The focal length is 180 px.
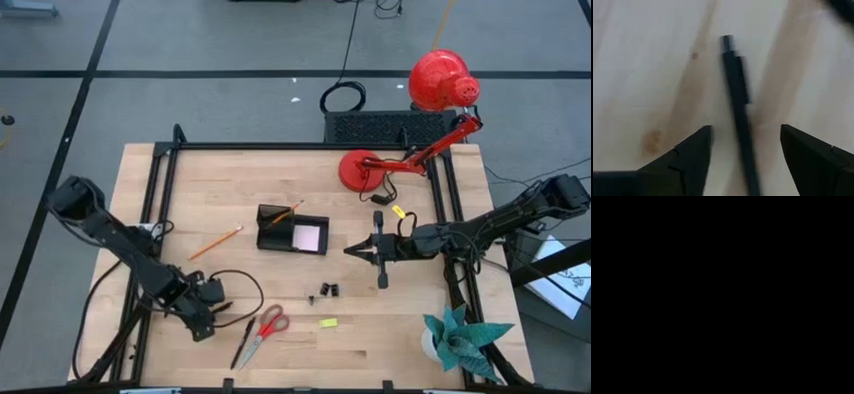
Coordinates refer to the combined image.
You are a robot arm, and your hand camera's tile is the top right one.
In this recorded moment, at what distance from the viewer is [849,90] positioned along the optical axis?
0.125 meters

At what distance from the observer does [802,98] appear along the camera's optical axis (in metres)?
0.118

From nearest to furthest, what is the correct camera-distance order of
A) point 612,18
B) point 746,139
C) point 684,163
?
point 684,163 < point 612,18 < point 746,139

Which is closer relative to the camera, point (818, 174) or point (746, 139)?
point (818, 174)

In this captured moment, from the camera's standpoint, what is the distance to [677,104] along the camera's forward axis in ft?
0.335

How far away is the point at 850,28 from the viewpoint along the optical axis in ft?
0.389

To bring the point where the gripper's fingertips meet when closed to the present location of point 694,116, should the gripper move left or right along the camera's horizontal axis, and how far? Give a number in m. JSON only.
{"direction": "left", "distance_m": 0.030}

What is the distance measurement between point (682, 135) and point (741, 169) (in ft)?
0.146

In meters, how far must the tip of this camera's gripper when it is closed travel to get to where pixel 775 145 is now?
0.027

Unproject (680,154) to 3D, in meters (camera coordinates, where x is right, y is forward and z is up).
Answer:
(-0.017, 0.069, -0.022)

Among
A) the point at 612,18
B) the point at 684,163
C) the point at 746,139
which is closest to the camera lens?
the point at 684,163

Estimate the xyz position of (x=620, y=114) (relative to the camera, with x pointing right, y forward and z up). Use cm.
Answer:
(-5.6, 9.7, -0.9)

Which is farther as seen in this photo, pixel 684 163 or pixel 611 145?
pixel 611 145

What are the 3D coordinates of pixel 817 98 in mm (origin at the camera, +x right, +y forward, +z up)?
(66, 121, 0)

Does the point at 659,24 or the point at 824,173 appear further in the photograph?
the point at 659,24

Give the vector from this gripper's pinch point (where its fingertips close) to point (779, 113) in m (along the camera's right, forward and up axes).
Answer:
(0.024, 0.007, 0.010)

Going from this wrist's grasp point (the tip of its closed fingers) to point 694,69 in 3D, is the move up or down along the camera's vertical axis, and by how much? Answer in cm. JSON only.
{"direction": "up", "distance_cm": 3.7}

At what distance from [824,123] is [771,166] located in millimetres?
50

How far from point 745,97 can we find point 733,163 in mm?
44

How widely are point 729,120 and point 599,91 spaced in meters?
0.073

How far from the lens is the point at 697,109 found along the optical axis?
0.105m

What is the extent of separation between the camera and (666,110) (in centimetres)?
10.2

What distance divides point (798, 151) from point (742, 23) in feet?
0.254

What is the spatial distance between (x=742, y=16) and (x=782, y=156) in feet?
0.314

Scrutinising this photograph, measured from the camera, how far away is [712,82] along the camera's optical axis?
4.14 inches

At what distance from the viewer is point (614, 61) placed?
0.094 meters

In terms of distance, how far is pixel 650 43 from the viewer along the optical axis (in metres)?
0.096
